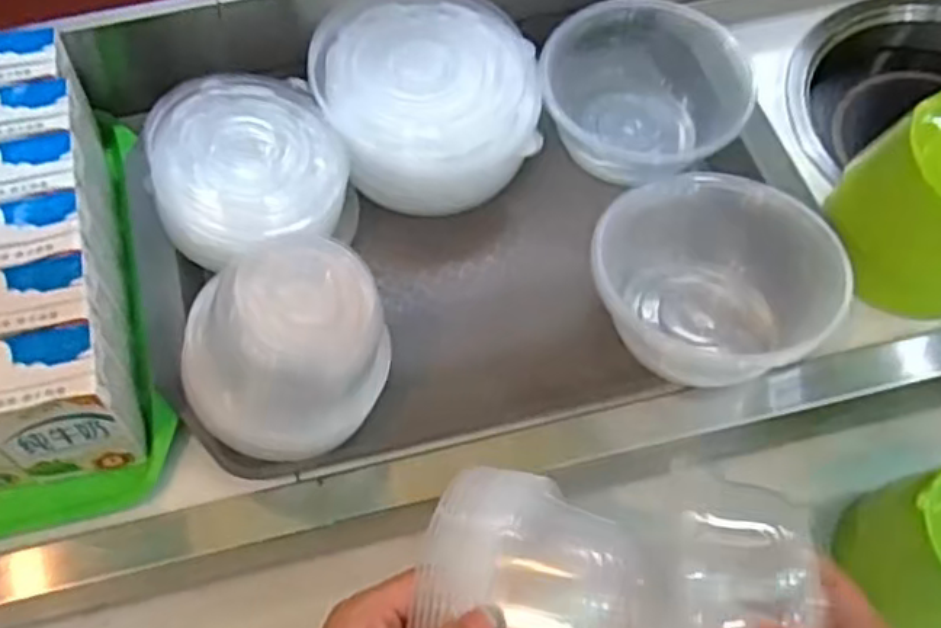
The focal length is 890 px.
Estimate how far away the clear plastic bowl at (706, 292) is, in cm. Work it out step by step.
Opposite edges: (592, 276), (853, 276)
Physical size ≈ 15.5 cm
Size in pixels = 853 - 592 = 261 px
Distance from the camera = focal length × physical size / size in pixels = 890 × 15.5 / 261 = 52.9 cm
